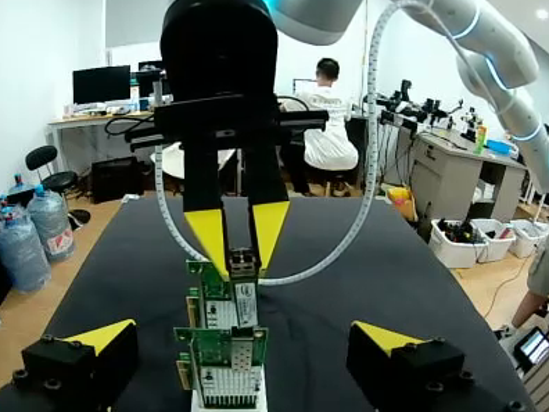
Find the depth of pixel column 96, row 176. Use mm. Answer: 2245 mm
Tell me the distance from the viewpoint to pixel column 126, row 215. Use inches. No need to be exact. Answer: 23 in
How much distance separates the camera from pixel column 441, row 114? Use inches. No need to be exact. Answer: 75 in
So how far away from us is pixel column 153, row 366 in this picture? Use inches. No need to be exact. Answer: 11 in
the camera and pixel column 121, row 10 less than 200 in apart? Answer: Yes
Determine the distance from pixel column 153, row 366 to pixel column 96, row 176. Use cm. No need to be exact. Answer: 247 cm
